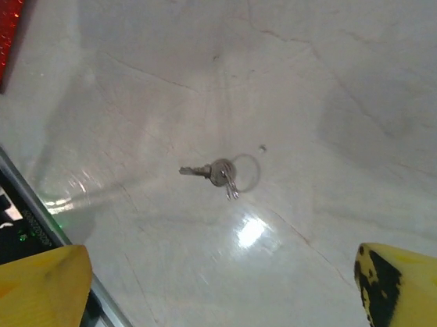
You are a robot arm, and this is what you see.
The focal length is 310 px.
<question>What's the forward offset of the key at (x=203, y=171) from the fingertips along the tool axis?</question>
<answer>97 mm</answer>
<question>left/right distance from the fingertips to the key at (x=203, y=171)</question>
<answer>left 10 mm</answer>
